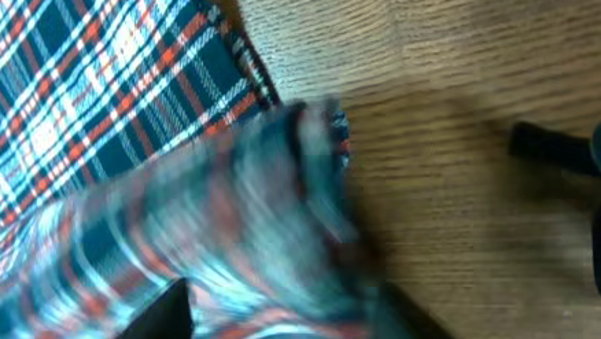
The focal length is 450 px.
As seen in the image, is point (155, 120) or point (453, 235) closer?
point (453, 235)

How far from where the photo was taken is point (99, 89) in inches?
8.18

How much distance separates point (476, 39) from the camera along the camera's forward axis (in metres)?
0.133

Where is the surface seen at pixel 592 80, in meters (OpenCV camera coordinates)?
(0.081, -0.025, 0.122)

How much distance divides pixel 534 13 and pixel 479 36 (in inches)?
0.61

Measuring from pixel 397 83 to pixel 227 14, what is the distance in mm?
73

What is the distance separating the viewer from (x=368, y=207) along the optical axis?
16.4 cm

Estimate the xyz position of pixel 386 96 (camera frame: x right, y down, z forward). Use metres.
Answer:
(0.029, -0.025, 0.150)

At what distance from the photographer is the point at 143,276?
16.0cm

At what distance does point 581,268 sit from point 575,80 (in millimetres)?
57

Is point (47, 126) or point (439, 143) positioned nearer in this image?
point (439, 143)

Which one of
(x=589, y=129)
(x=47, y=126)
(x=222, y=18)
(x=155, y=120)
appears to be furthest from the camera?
(x=47, y=126)

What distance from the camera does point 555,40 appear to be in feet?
0.406

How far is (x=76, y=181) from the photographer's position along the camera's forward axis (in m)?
0.235

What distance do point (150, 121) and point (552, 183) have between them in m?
0.158

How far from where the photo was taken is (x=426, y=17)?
138mm

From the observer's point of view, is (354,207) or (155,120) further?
(155,120)

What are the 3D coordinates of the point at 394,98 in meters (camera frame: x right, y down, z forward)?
(0.032, -0.024, 0.149)

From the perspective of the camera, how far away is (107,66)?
199 millimetres

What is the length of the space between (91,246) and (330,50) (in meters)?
0.118

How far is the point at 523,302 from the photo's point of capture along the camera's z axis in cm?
14.7

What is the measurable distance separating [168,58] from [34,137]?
0.117 m

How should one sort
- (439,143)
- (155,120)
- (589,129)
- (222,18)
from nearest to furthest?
(589,129) < (439,143) < (222,18) < (155,120)
